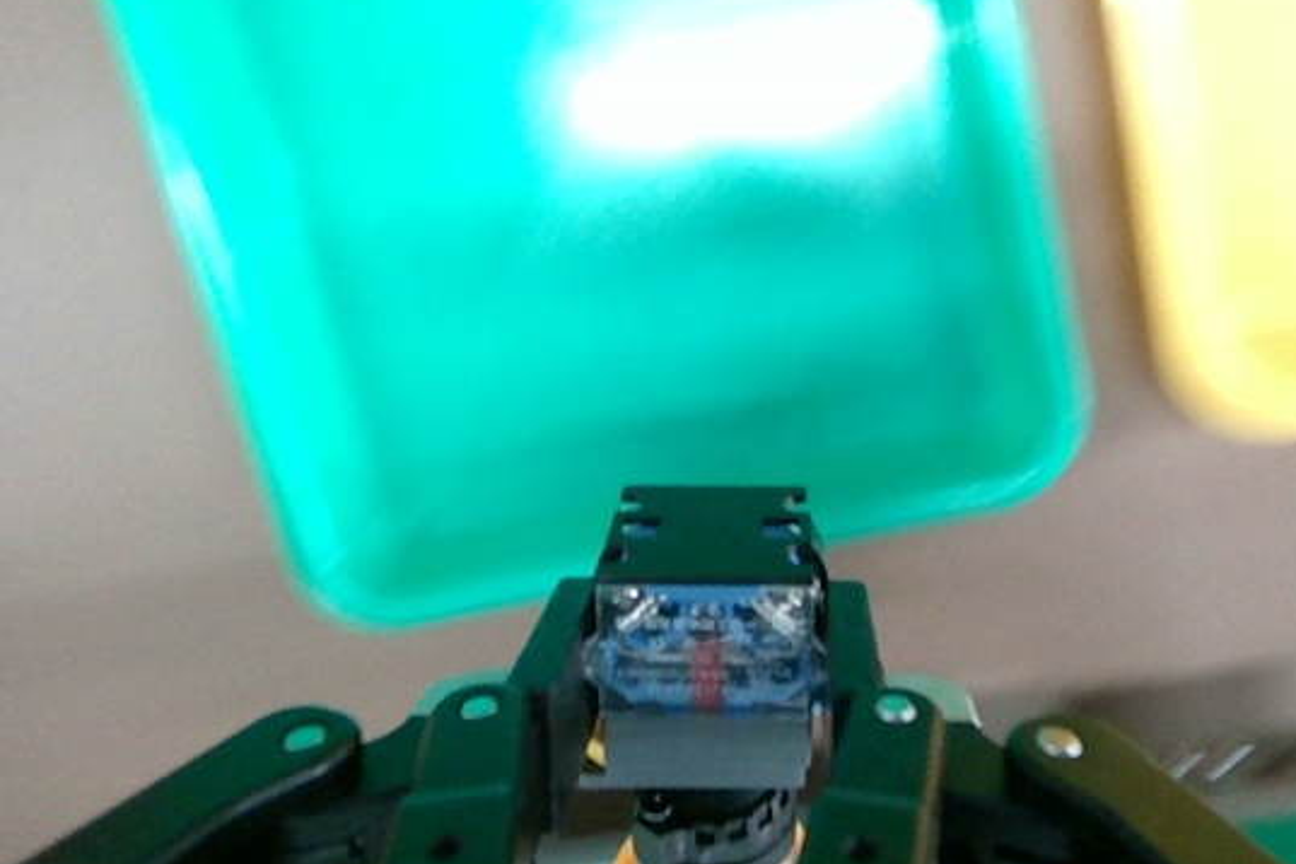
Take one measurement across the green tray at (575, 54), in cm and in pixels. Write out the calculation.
Real span ≈ 25.3 cm
Edges: (162, 179), (1015, 15)
Apparent span = √((1015 - 162)² + (179 - 15)²) = 869 px
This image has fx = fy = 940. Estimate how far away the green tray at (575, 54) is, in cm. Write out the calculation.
Distance = focal length · real span / apparent span = 940 · 25.3 / 869 = 27.4 cm
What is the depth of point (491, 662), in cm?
32.4
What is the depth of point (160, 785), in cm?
10.0
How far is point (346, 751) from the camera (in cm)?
10.8
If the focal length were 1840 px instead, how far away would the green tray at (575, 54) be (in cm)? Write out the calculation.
Distance = focal length · real span / apparent span = 1840 · 25.3 / 869 = 53.6 cm
